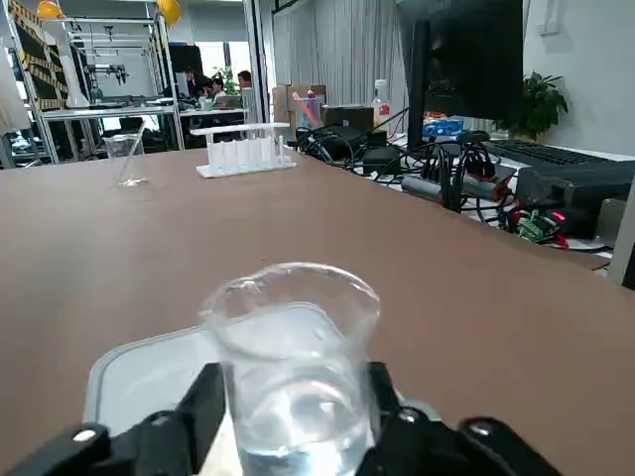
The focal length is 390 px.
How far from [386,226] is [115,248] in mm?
352

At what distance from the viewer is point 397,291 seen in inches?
14.06

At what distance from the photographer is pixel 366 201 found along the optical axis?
0.634 metres

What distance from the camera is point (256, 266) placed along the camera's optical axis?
41.8 centimetres

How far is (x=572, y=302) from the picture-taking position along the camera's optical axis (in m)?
0.324

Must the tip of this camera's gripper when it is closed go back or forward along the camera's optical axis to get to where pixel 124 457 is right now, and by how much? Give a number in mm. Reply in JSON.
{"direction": "back", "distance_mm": 64}

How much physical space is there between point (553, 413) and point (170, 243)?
17.16 inches

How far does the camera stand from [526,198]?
0.588 meters

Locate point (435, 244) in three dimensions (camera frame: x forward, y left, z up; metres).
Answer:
(0.454, -0.137, -0.006)

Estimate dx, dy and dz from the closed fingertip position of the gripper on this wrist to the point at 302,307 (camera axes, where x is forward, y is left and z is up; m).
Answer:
(0.091, 0.002, 0.011)

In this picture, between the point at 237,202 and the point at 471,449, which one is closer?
the point at 471,449

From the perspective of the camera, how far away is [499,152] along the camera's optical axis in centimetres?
102.5

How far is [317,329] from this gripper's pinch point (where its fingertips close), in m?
0.056

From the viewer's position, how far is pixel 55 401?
24.4 centimetres

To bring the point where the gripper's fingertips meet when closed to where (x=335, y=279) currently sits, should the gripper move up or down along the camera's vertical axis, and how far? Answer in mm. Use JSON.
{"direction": "up", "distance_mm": 23}

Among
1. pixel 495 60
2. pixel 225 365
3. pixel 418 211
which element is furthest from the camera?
pixel 495 60

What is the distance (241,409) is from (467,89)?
100.8 centimetres

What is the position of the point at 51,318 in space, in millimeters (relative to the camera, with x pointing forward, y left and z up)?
(336, 236, -70)

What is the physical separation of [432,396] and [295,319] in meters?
0.097

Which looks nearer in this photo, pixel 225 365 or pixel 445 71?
pixel 225 365

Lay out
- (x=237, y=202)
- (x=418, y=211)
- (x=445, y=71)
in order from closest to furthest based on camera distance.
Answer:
(x=418, y=211), (x=237, y=202), (x=445, y=71)

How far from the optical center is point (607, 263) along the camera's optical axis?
0.376 m

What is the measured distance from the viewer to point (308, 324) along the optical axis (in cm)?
21.8

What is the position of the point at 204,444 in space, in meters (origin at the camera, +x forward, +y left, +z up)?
(0.122, 0.037, -0.066)

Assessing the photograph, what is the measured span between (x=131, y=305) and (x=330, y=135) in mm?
803

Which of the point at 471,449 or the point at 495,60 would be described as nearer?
the point at 471,449

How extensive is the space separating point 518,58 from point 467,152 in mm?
311
